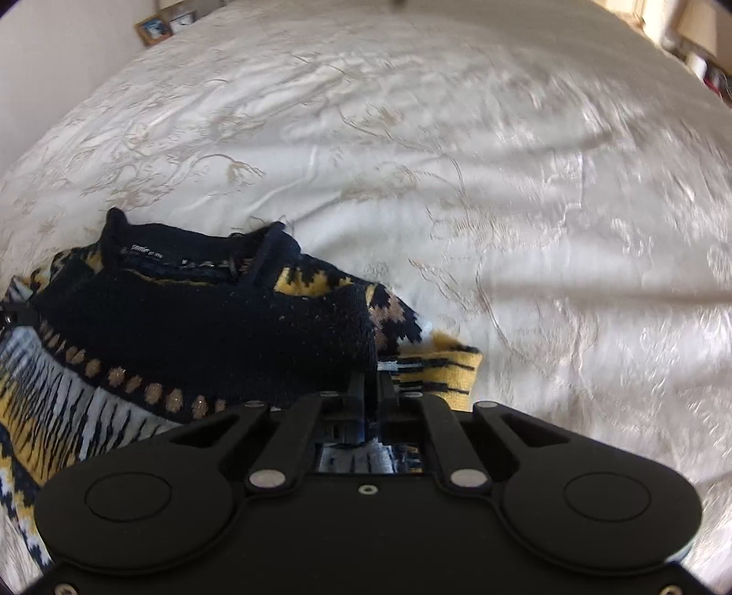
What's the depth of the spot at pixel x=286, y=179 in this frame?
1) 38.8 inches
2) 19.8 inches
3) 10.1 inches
3

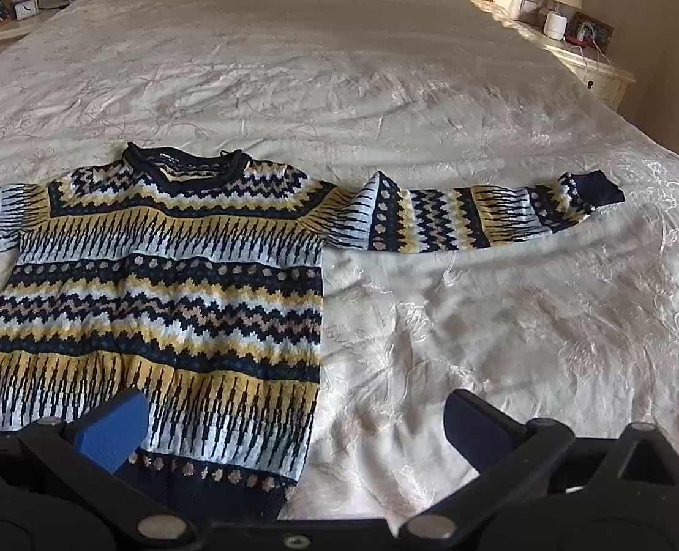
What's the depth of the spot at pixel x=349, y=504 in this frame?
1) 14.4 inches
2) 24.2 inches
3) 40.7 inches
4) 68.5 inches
1

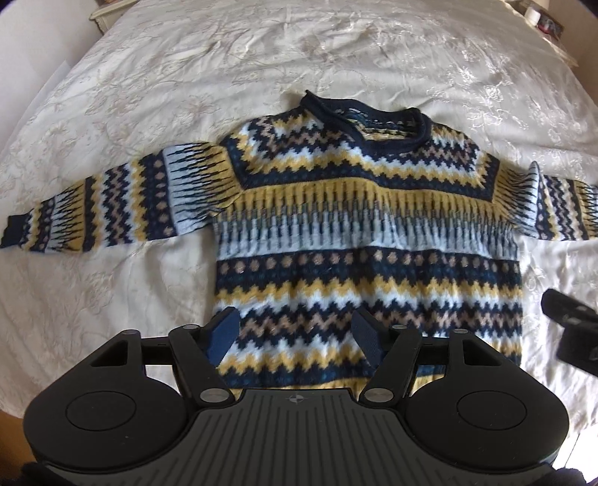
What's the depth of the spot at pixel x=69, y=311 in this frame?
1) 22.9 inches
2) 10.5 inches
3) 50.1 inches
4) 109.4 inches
2

